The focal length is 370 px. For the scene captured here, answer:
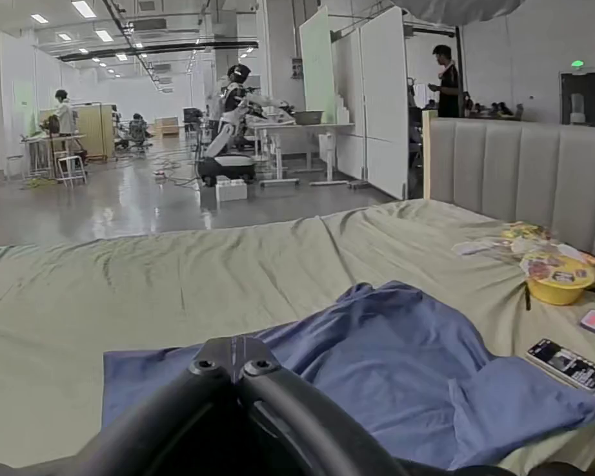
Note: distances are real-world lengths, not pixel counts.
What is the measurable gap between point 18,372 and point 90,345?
14.6cm

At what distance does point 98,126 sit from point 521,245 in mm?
7103

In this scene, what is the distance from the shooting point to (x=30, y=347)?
0.557 m

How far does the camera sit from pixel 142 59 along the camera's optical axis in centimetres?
624.4

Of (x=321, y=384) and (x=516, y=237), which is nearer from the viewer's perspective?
(x=321, y=384)

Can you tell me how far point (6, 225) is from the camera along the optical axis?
117.38 inches

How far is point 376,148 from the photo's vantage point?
3.684 metres

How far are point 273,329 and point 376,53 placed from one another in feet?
10.925

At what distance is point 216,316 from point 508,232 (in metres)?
0.881

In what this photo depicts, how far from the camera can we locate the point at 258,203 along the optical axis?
365.9 cm

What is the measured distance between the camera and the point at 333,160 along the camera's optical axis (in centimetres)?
488.6

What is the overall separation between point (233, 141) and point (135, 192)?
4.658ft

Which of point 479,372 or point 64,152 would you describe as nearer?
point 479,372

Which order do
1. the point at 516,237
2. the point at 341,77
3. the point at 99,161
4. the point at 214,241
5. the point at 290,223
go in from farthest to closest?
the point at 99,161
the point at 341,77
the point at 290,223
the point at 214,241
the point at 516,237

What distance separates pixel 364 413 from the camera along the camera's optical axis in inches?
19.11

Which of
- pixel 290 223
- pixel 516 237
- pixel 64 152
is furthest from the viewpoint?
pixel 64 152

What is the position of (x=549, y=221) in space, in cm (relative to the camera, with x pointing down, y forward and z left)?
(-1.9, 100.9, -80.2)

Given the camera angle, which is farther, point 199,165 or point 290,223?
point 199,165

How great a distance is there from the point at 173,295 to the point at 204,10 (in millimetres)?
7816

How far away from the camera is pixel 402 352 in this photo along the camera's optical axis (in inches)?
23.93

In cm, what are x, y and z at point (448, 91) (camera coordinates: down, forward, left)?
(-170.8, 408.5, -191.5)

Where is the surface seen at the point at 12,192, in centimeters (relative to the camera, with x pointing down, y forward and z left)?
(-55.7, 435.3, 424.2)

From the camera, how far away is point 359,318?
69.6cm
